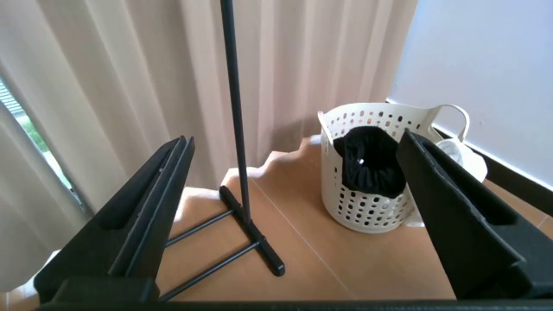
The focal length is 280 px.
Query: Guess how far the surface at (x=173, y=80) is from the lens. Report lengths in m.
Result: I'd estimate 0.80 metres.
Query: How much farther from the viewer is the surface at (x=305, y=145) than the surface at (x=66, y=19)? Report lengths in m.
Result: by 0.77 metres
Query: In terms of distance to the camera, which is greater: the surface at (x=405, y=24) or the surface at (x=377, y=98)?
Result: That would be the surface at (x=377, y=98).
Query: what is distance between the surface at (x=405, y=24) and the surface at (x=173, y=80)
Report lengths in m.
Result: It comes to 1.00 metres.
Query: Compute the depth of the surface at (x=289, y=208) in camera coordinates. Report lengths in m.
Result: The surface at (x=289, y=208) sits about 1.07 metres away.
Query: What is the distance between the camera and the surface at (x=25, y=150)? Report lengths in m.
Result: It's about 0.64 metres away.
